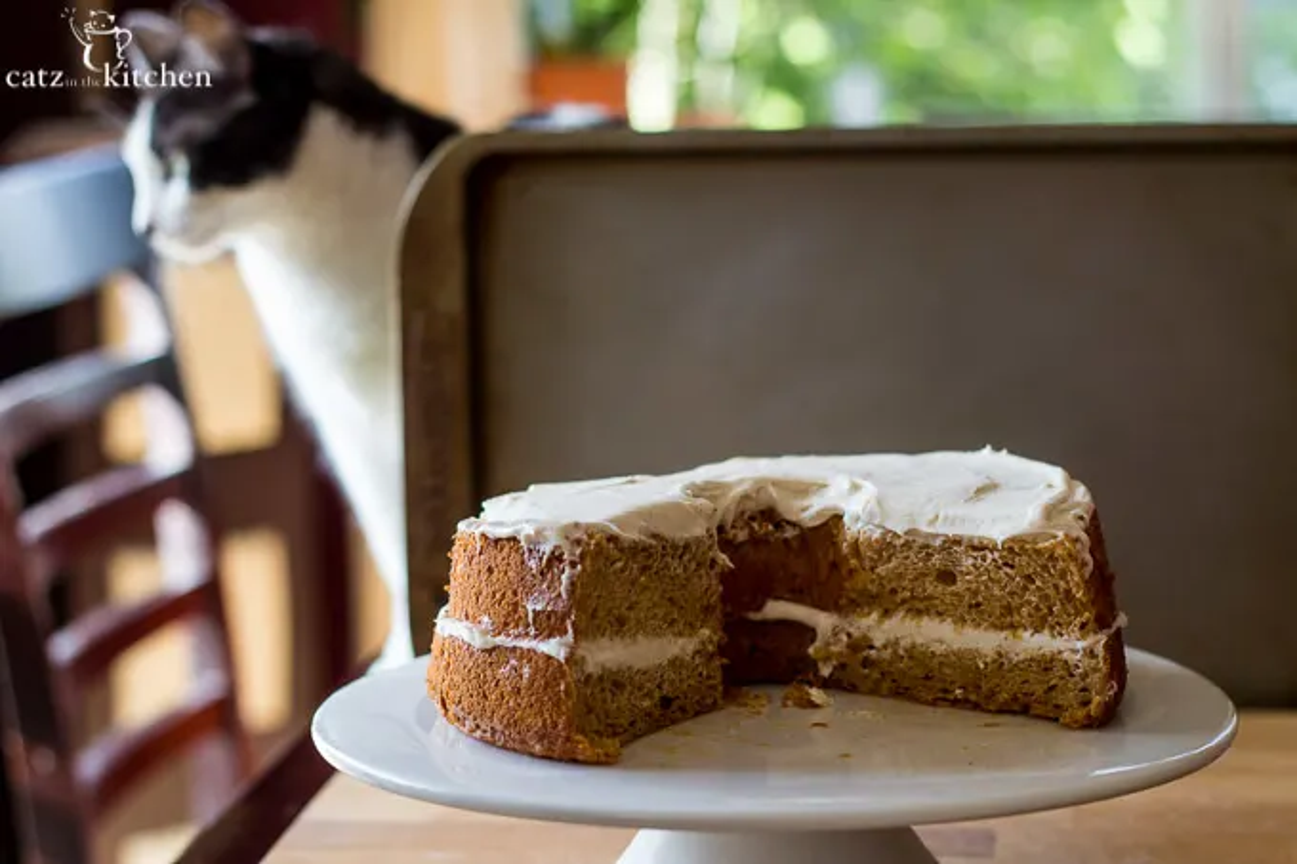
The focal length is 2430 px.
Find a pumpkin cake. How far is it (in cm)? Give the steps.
Location: (777, 597)
Opposite edges: (439, 620), (1109, 569)
Size in the image = √((1109 − 439)² + (620 − 569)²) = 672 px
True size ≈ 21.8 cm
Depth = focal length × true size ÷ size in the image = 2430 × 21.8 ÷ 672 = 78.8 cm
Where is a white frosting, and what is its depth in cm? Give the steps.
Location: (803, 500)
Opposite edges: (460, 523), (1084, 489)
Size in the image = √((1084 − 460)² + (523 − 489)²) = 625 px
True size ≈ 20.7 cm
Depth = focal length × true size ÷ size in the image = 2430 × 20.7 ÷ 625 = 80.5 cm
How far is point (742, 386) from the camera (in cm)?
93.5
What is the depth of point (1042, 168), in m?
0.917
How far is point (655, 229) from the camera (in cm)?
93.4
